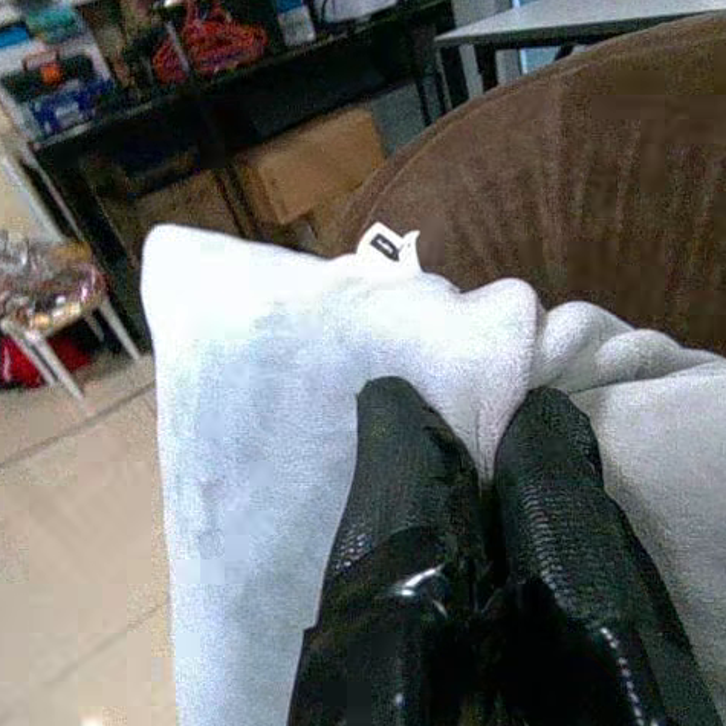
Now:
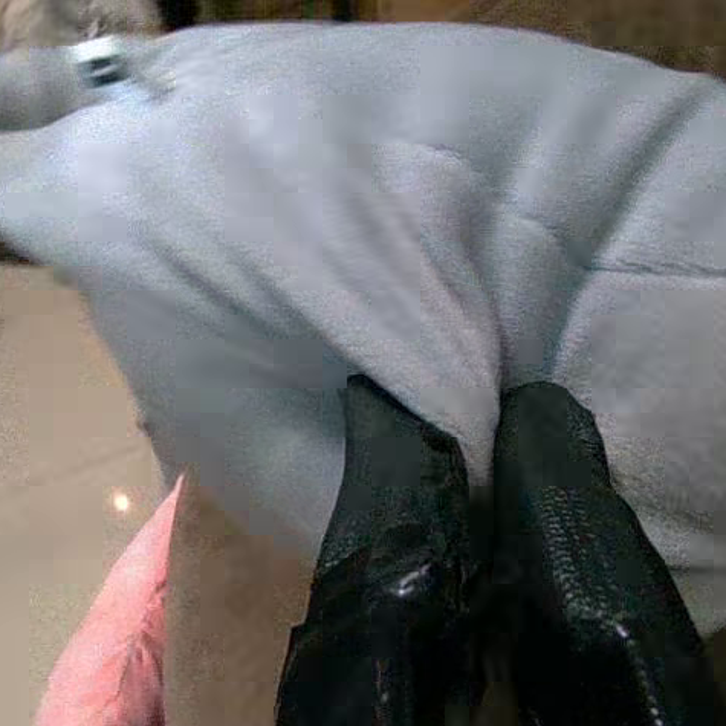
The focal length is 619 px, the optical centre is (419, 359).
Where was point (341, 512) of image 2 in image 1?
on the gripper
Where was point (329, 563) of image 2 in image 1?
on the gripper
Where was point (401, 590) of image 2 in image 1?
on the gripper
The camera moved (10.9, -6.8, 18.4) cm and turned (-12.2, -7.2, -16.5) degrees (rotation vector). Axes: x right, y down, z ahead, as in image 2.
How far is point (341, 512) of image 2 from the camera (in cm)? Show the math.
Match in image 1: it moves with the camera, so can't triangulate
Depth by eye ≈ 6.7 cm
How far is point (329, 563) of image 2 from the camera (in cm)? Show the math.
Match in image 1: it moves with the camera, so can't triangulate
Depth by eye ≈ 6.3 cm
